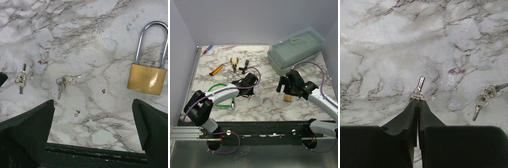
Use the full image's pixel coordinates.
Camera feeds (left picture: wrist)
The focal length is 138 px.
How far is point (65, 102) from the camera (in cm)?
30.7
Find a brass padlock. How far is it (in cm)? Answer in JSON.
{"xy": [146, 81], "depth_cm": 22.8}
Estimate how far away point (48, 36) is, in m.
0.274
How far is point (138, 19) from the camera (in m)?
0.220
